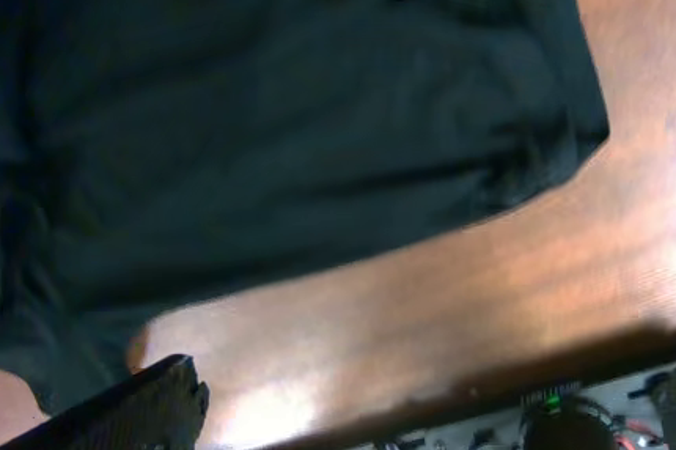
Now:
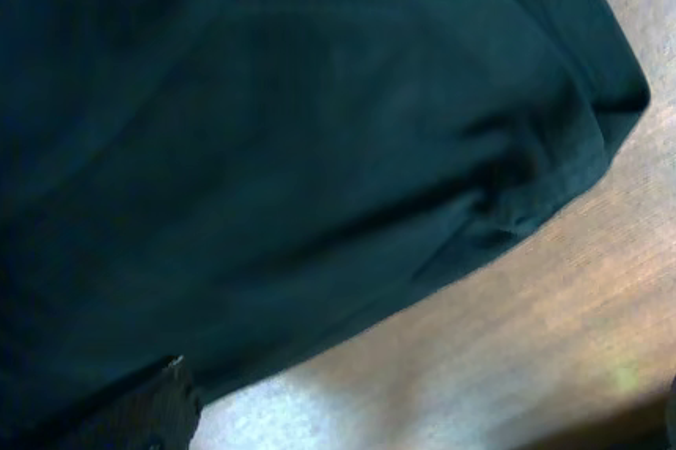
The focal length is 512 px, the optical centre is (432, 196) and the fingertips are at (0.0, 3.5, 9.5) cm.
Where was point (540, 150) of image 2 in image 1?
[537, 152]
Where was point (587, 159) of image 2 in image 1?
[564, 166]
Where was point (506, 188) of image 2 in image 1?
[508, 171]
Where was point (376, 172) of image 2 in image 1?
[422, 143]
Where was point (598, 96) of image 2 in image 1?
[578, 126]
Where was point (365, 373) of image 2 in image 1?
[364, 293]
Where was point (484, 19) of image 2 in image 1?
[522, 61]
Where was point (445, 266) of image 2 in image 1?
[453, 218]
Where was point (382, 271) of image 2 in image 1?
[407, 212]
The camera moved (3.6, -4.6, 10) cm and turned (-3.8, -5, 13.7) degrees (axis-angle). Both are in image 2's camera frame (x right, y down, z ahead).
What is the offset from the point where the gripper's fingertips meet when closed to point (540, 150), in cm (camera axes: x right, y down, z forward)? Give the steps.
Match in image 1: (537, 152)
Lens distortion: small
Without the rotation = (537, 152) rotated by (3.8, 5, -13.7) degrees = (567, 87)
Parallax in y = 87 - 150 = -63 px
Pixels from centre = 87 - 196 = -109 px
Depth = (focal length × move down - pixels from centre × move ahead) / parallax = (512 × (-4.6) - (-109) × 10) / (-63) = (-2355.2 - (-1090)) / (-63) = -1265.2 / (-63) = 20.1 cm
Right of the camera = (x - centre x) × depth / focal length = (540 - 432) × 20.1 / 512 = 4.2 cm
Down from the camera = (y - centre y) × depth / focal length = (150 - 196) × 20.1 / 512 = -1.8 cm
From the fingertips = (right, down, depth) - fingertips = (4.2, -1.8, 20.1) - (0.0, 3.5, 9.5) = (4.2, -5.3, 10.6) cm
If I closed now, would that point be between the fingertips? no
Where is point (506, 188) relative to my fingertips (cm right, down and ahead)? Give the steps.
Match in image 1: (508, 171)
Lens distortion: small
Without the rotation = (508, 171) rotated by (3.8, 5, -13.7) degrees = (542, 113)
Parallax in y = 113 - 188 = -75 px
Pixels from centre = 113 - 196 = -83 px
Depth = (focal length × move down - pixels from centre × move ahead) / parallax = (512 × (-4.6) - (-83) × 10) / (-75) = (-2355.2 - (-830)) / (-75) = -1525.2 / (-75) = 20.3 cm
Right of the camera = (x - centre x) × depth / focal length = (506 - 432) × 20.3 / 512 = 2.9 cm
Down from the camera = (y - centre y) × depth / focal length = (188 - 196) × 20.3 / 512 = -0.3 cm
From the fingertips = (right, down, depth) - fingertips = (2.9, -0.3, 20.3) - (0.0, 3.5, 9.5) = (2.9, -3.8, 10.8) cm
If I closed now, would that point be between the fingertips? no
